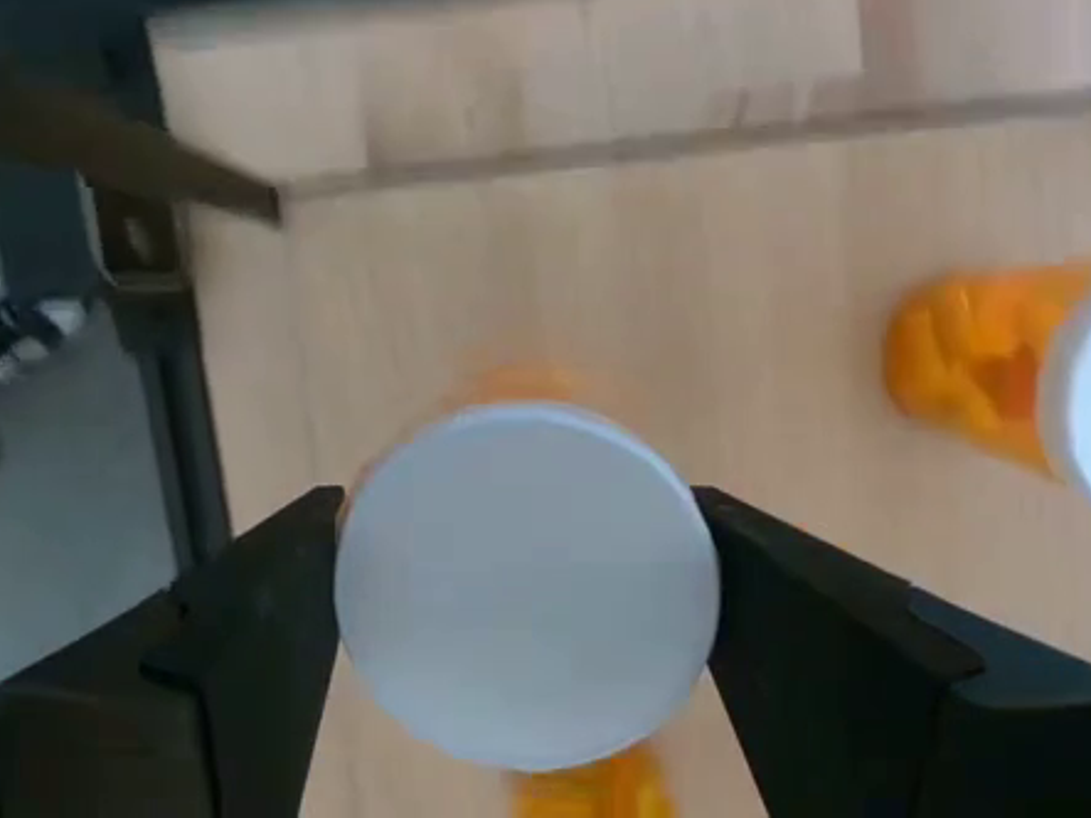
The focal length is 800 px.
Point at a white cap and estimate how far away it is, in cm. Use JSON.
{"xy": [528, 597], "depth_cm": 9.2}
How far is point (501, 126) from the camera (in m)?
0.217
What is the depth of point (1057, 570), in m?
0.183
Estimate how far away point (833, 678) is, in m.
0.071
